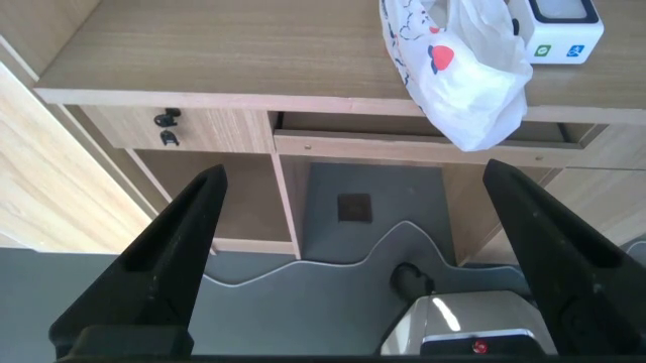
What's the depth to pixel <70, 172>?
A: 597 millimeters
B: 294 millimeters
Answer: A
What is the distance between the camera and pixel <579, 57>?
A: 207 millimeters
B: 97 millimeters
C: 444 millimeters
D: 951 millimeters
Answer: C
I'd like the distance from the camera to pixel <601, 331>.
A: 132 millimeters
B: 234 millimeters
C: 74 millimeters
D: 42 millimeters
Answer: C
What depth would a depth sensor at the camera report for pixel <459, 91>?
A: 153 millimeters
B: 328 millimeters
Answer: B
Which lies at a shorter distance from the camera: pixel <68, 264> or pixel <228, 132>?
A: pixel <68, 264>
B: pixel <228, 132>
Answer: B
